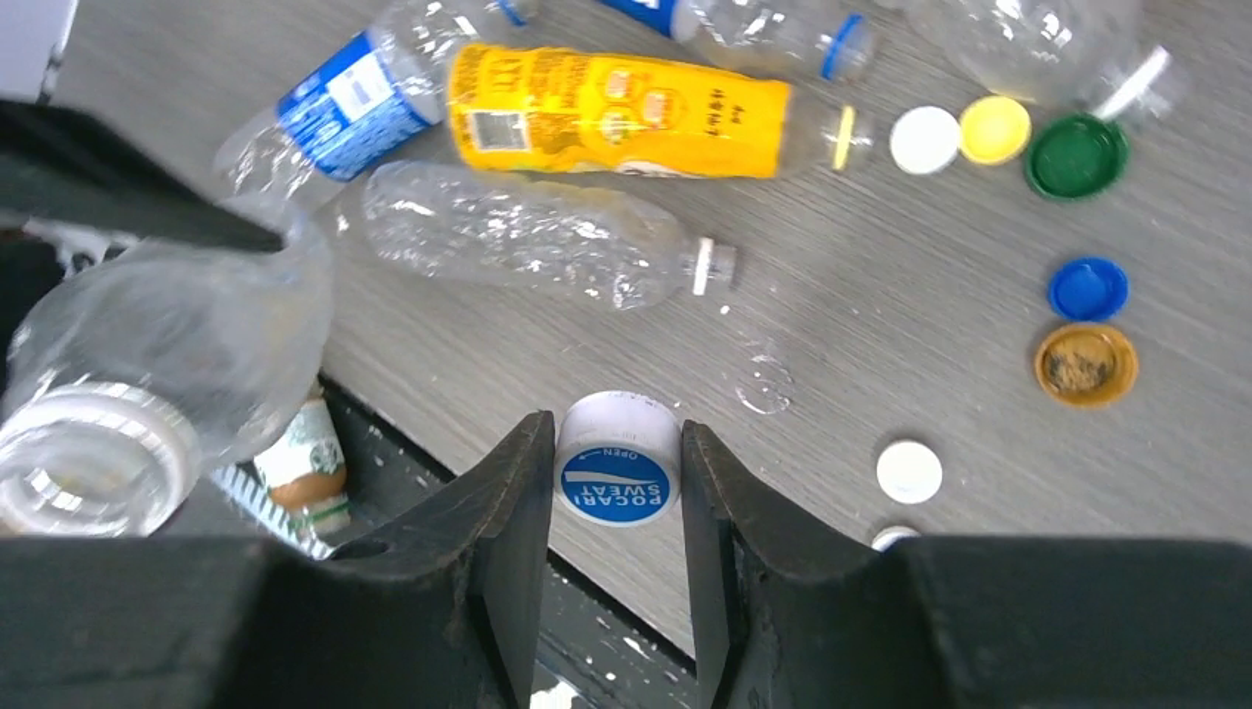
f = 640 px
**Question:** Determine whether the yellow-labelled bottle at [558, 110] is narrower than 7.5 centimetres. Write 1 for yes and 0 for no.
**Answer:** 1

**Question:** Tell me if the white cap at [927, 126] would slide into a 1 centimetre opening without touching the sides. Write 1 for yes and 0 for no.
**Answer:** 0

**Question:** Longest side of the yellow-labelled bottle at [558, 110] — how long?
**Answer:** 21.1 centimetres.

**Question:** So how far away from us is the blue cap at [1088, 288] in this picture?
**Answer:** 29.9 centimetres.

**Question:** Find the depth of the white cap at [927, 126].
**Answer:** 30.7 centimetres.

